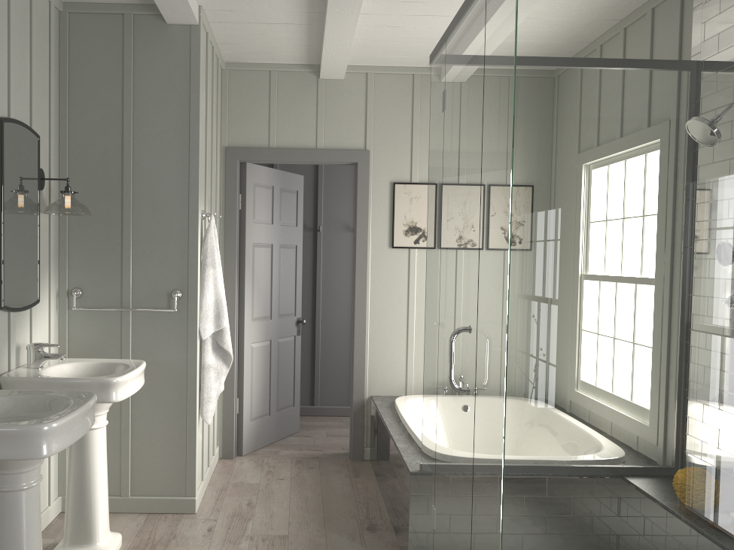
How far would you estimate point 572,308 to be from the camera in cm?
188

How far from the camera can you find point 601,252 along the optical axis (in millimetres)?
1886

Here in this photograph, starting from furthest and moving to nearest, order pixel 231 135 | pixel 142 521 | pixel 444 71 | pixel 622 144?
pixel 231 135 → pixel 142 521 → pixel 444 71 → pixel 622 144

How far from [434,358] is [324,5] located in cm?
200

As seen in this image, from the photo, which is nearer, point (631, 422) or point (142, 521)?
point (631, 422)

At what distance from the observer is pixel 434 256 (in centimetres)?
287

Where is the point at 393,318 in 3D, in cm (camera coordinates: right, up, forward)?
(18, -31, 474)

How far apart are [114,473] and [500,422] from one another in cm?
253

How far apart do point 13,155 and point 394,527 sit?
104 inches

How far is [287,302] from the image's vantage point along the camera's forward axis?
206 inches

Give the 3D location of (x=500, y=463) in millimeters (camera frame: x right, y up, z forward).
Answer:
(373, -530, 1901)

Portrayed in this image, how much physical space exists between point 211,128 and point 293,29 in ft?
2.53

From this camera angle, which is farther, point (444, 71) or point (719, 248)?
point (444, 71)

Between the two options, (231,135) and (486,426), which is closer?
(486,426)

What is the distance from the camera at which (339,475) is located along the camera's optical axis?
4.39 m

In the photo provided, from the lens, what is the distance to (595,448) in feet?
6.23

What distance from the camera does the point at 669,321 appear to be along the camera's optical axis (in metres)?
1.91

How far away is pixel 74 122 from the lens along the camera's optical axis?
11.5ft

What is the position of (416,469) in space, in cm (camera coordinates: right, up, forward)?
(23, -91, 312)

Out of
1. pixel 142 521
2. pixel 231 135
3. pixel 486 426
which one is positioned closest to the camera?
pixel 486 426

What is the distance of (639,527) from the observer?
192 centimetres

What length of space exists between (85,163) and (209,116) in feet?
2.74

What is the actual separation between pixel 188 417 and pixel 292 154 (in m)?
1.98
